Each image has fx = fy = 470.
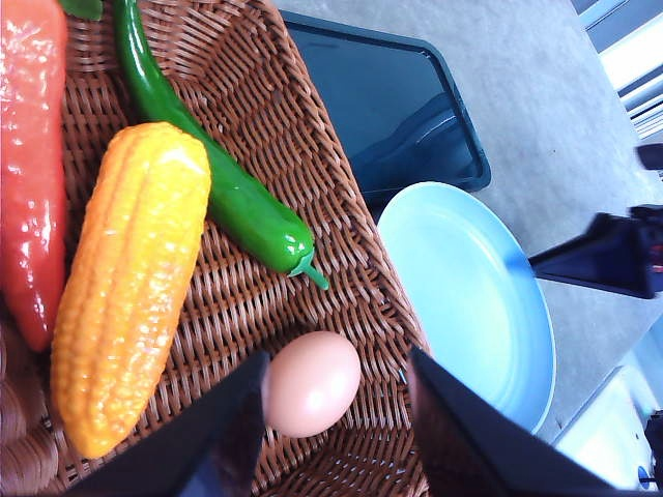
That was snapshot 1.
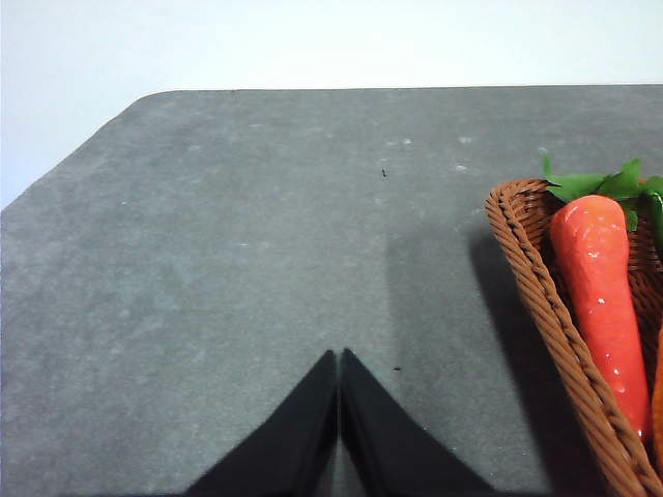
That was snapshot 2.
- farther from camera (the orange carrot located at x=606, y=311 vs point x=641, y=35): point x=641, y=35
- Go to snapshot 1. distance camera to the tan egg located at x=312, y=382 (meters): 0.22
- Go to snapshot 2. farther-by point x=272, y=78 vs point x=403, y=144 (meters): 0.17
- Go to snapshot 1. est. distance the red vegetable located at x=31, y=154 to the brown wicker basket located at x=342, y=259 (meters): 0.15
